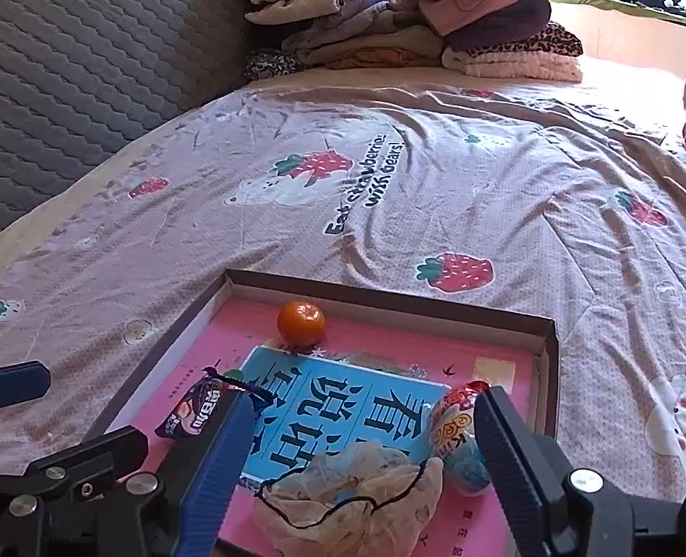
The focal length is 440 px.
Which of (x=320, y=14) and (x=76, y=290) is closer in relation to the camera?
(x=76, y=290)

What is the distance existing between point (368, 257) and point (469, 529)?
28.4cm

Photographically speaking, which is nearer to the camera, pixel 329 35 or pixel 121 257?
pixel 121 257

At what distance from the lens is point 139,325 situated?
38.8cm

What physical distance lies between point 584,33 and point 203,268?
102.75 inches

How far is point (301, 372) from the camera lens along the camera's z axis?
333 mm

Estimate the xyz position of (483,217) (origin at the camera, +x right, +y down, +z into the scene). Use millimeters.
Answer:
(157, -69, 468)

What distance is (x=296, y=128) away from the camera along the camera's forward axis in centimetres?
72.6

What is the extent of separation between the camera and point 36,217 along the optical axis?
634 millimetres

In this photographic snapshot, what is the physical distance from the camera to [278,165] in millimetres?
616

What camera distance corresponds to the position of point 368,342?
0.349 m

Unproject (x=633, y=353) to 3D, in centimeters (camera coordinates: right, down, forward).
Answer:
(24.0, 6.2, 29.9)

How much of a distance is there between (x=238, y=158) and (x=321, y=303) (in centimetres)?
38.4

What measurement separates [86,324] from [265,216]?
0.802ft

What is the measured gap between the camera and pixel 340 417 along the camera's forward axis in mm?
295

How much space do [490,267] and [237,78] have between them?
1096 mm

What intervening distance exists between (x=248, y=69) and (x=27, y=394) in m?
1.267

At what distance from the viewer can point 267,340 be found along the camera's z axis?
367 millimetres

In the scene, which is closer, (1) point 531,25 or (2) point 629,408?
(2) point 629,408

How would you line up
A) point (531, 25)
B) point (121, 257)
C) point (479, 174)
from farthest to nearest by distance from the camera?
1. point (531, 25)
2. point (479, 174)
3. point (121, 257)

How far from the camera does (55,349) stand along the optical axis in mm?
375

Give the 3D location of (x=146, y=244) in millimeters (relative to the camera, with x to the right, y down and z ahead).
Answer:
(-246, -43, 504)

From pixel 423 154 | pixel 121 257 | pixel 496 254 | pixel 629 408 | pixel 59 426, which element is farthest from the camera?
pixel 423 154
